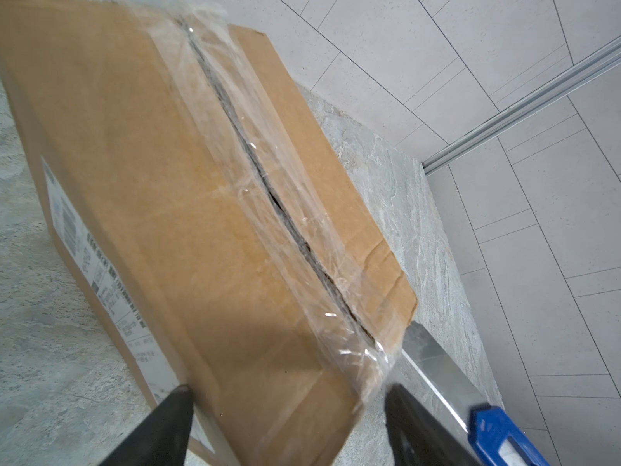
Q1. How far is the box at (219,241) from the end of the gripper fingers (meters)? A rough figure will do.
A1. 0.06 m.

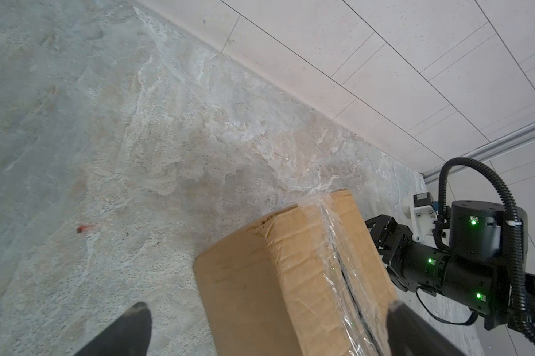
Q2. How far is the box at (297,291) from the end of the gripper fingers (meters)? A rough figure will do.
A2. 0.09 m.

